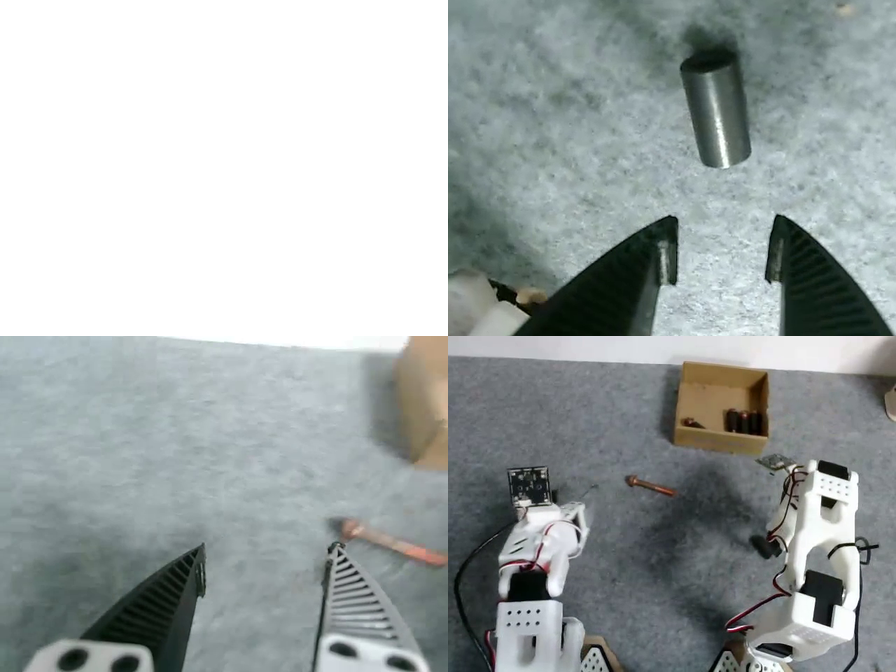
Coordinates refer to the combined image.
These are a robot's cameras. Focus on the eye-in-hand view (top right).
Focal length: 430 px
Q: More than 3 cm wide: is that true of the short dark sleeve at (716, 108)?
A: no
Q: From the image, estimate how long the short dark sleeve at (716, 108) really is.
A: 3.8 cm
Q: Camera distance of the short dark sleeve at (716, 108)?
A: 13.0 cm
